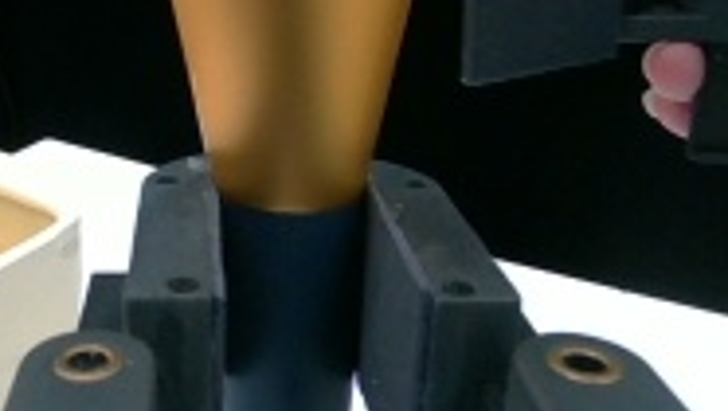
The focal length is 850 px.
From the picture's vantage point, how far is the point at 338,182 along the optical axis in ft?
0.28

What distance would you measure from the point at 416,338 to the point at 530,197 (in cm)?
98.0

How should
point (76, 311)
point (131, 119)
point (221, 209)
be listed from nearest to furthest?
point (221, 209) < point (76, 311) < point (131, 119)

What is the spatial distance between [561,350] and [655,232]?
967mm

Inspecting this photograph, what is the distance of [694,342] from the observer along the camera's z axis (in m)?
0.44

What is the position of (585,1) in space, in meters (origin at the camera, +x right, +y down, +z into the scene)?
(0.046, -0.044, 0.190)

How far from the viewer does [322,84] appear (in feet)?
0.27

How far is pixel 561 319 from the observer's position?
0.44 meters

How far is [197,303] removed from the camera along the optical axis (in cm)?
6.6

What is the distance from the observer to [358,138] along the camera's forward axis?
0.09 metres

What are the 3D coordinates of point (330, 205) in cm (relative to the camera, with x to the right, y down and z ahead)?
(-0.4, 0.0, 8.7)

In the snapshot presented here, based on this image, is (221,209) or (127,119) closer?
(221,209)

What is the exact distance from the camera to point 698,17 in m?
0.20

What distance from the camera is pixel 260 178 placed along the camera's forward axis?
84 mm

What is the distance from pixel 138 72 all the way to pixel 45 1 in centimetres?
19.5

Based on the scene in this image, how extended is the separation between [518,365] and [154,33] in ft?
3.93

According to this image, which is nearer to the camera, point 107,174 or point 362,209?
point 362,209

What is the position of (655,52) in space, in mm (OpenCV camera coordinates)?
(67, -36, 213)

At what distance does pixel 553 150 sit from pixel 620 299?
0.55 meters

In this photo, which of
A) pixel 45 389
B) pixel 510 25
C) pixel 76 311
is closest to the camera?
pixel 45 389

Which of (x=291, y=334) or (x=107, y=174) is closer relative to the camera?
(x=291, y=334)

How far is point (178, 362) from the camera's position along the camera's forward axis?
6.8cm

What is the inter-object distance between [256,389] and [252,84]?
3.4cm
